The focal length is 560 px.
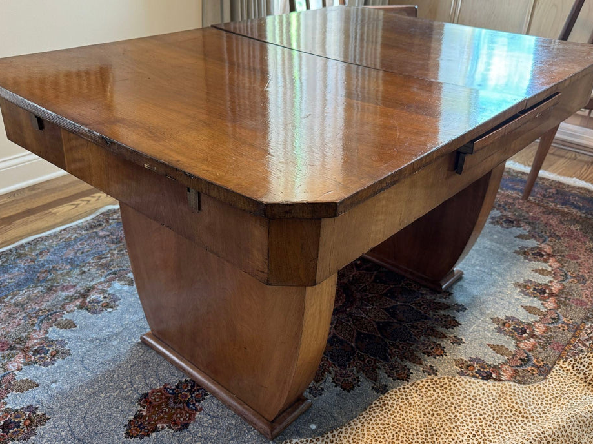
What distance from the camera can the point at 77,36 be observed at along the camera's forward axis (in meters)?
2.40

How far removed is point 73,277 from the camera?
185cm

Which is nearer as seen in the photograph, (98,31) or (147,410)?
(147,410)

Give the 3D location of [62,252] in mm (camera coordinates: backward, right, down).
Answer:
(-1974, -833, 110)

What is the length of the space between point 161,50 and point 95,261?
0.83m

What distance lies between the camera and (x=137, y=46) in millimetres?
1485

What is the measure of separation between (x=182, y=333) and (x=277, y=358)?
1.15 feet

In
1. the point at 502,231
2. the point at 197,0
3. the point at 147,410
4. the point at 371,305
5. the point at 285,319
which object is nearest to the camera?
the point at 285,319

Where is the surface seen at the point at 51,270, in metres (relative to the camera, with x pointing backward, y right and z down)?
(-1.88, -0.83, 0.16)

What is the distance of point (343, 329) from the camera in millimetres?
1665

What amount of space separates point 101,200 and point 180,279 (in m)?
1.16

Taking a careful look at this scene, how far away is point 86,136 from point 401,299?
3.86 feet

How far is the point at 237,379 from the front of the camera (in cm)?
134

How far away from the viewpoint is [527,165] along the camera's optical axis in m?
2.86

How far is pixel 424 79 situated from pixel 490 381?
2.66 feet

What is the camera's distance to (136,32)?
8.56ft

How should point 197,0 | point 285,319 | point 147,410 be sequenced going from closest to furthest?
point 285,319, point 147,410, point 197,0

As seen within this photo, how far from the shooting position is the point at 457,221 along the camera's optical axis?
1761 mm

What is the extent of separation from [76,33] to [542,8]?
2.60 m

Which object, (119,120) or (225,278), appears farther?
(225,278)

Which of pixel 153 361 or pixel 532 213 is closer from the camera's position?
pixel 153 361

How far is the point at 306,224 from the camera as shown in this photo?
803 mm

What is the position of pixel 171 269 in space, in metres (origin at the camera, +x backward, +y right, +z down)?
(-1.36, -0.31, 0.12)
